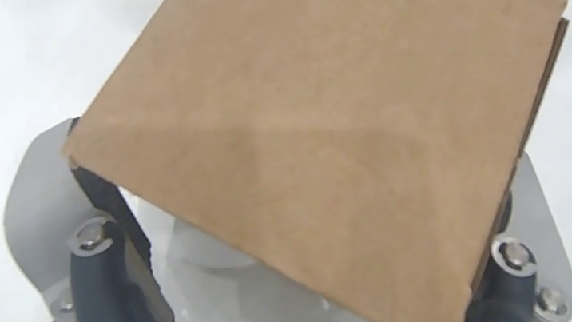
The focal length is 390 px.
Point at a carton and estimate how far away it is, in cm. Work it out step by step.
Pixel: (332, 102)
Opposite edges: (151, 18), (517, 162)
Size in the image = sqrt((517 - 151)^2 + (162 - 18)^2) = 393 px
True size: about 8.2 cm
Distance = focal length * true size / size in the image = 390 * 8.2 / 393 = 8.1 cm
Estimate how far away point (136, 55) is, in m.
0.08
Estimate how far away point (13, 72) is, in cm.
15.9
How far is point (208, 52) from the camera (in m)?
0.08
